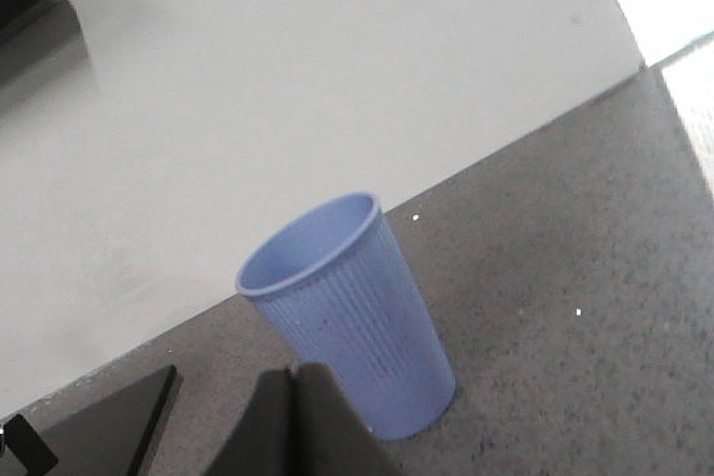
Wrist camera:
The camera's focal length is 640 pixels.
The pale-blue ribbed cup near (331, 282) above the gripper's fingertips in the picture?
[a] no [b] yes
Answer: [b] yes
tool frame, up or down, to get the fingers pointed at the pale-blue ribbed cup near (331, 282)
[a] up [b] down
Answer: [b] down
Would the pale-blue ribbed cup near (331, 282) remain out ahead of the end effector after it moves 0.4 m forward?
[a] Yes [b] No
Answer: [b] No
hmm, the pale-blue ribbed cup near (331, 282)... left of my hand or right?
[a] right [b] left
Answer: [a] right
